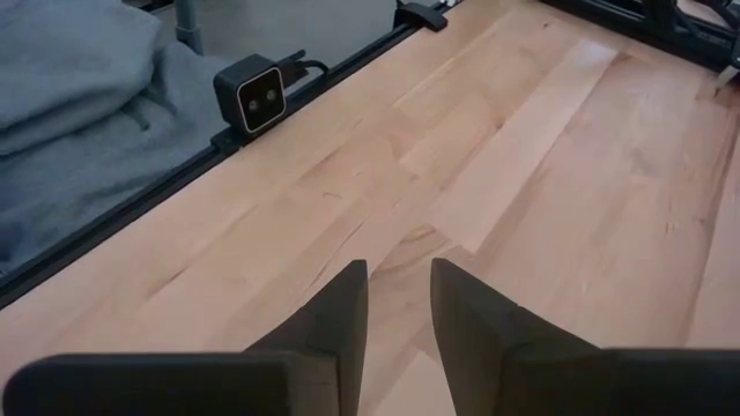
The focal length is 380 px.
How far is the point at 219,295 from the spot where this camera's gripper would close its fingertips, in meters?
0.166

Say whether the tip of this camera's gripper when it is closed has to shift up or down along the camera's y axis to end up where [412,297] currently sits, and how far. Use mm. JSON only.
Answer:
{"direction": "down", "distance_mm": 37}

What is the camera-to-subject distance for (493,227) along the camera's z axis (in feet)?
0.926

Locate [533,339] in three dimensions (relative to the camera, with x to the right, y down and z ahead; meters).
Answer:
(0.028, 0.021, 0.063)

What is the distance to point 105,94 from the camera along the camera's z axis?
1.592ft

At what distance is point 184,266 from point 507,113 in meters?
0.309

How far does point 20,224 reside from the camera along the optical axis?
435mm

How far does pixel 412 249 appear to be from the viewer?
0.266 m

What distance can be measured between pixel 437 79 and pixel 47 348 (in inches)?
14.72

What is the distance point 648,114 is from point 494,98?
0.528 ft

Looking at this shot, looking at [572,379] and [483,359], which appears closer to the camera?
[572,379]

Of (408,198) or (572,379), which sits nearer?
(572,379)

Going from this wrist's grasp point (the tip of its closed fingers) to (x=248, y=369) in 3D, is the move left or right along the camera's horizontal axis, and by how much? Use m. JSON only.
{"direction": "left", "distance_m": 0.022}

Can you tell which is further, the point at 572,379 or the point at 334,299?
the point at 334,299

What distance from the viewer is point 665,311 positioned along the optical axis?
253 mm

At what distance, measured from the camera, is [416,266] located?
258 millimetres

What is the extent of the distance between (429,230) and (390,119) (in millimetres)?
121

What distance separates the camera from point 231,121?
0.298 metres

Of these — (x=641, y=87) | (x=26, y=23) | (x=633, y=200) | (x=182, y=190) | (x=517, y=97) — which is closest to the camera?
(x=182, y=190)

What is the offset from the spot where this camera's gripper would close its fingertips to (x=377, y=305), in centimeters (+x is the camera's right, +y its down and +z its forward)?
(-0.4, 4.1, 13.0)

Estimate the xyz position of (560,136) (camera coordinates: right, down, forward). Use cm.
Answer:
(18.0, -7.0, 34.9)

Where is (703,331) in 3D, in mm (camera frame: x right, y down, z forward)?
(224, 79, 248)

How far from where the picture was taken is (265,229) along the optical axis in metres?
0.265

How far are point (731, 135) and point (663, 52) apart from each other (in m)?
0.146

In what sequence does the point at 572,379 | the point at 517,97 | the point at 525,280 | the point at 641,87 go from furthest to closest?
the point at 641,87 → the point at 517,97 → the point at 525,280 → the point at 572,379

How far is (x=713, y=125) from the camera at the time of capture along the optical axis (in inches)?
14.90

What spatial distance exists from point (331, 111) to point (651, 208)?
0.283 m
